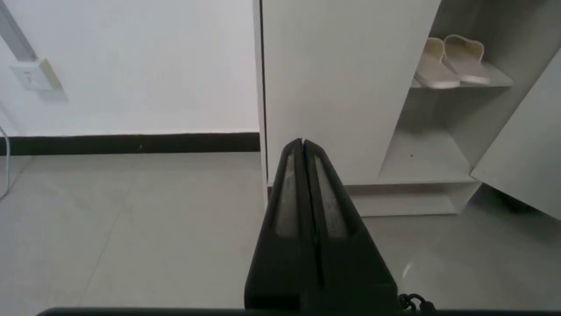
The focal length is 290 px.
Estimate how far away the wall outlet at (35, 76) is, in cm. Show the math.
True size ≈ 7.7 cm
Edge pixels: (33, 61), (37, 90)
Size in pixels = √((37 − 33)² + (90 − 61)²) = 29 px
Distance from the camera = focal length × true size ÷ size in pixels = 290 × 7.7 ÷ 29 = 77.0 cm
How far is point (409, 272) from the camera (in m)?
0.692
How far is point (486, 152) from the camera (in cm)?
63.3
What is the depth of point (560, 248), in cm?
72.5
